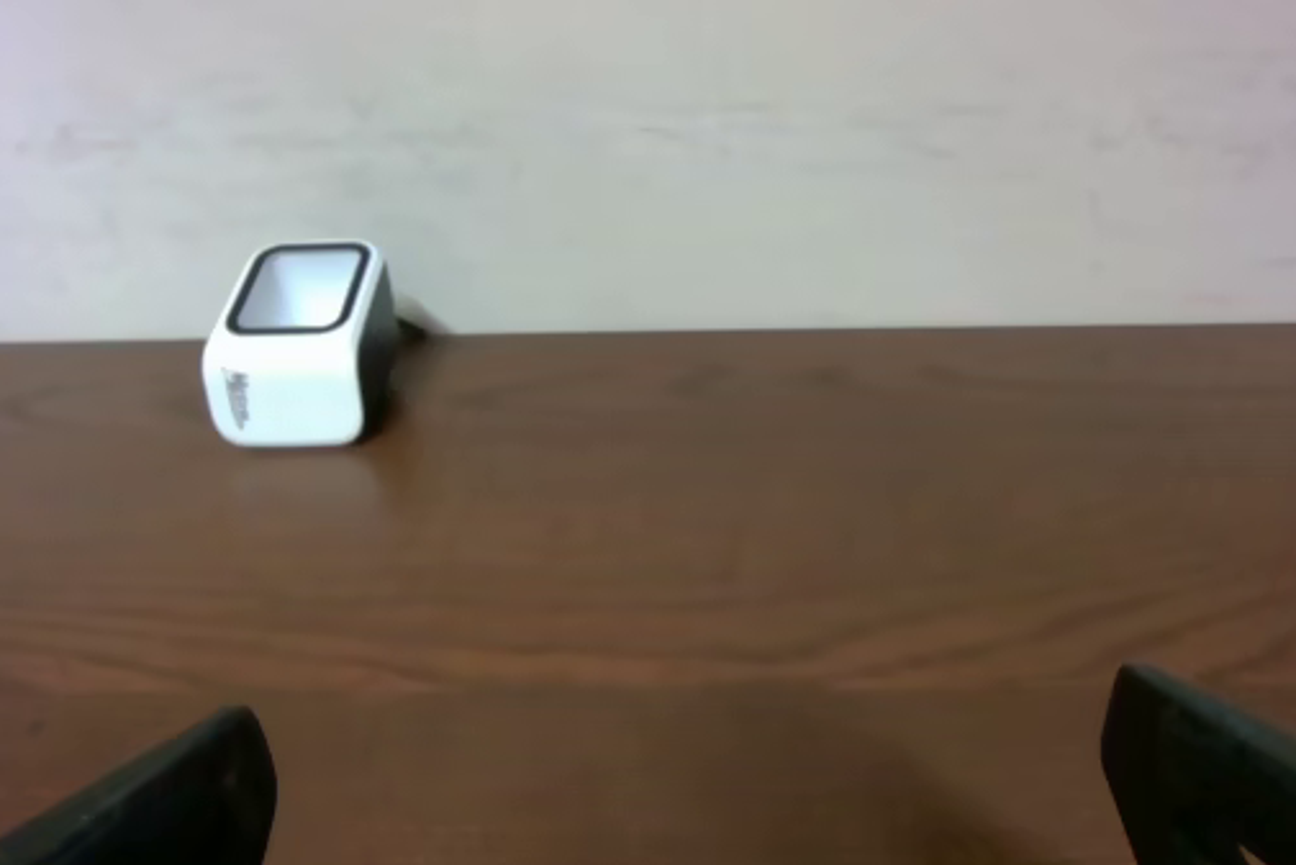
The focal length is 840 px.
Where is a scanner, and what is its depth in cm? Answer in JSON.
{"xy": [301, 345], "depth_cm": 45.1}
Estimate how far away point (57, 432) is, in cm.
49.9
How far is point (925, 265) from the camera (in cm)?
57.9
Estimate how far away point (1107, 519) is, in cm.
40.9
